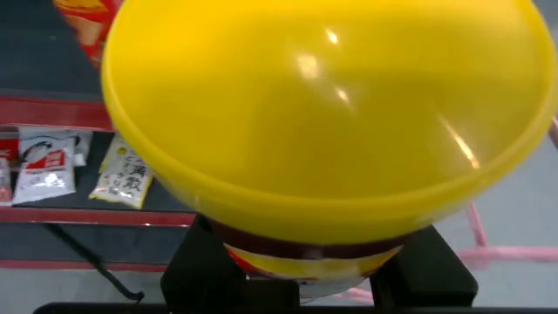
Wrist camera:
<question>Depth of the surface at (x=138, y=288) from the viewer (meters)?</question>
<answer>1.036 meters</answer>
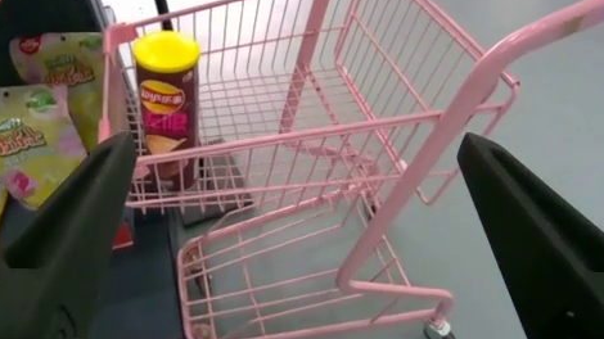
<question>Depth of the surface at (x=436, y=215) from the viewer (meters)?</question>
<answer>1.325 meters</answer>
